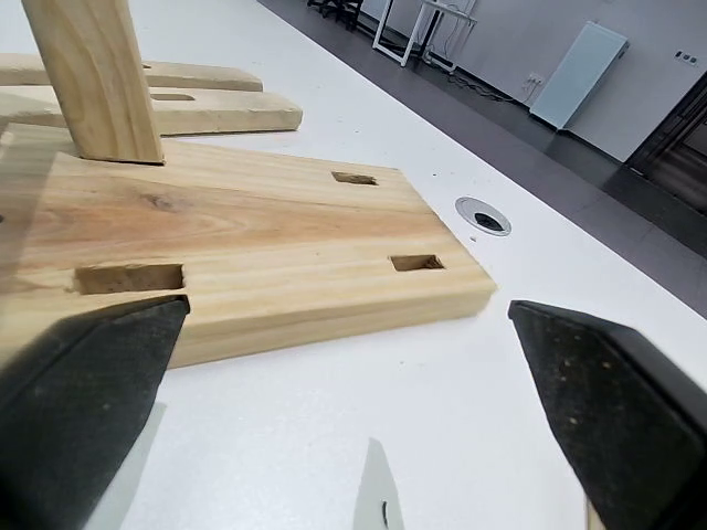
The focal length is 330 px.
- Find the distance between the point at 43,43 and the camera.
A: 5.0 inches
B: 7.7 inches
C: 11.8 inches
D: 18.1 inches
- A
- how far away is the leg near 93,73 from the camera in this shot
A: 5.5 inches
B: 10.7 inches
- A
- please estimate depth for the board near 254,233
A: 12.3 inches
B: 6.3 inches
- B
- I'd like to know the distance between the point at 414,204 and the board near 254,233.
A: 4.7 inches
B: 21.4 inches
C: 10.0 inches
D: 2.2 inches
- A
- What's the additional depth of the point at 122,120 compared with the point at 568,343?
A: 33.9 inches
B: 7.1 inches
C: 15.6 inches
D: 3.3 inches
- D
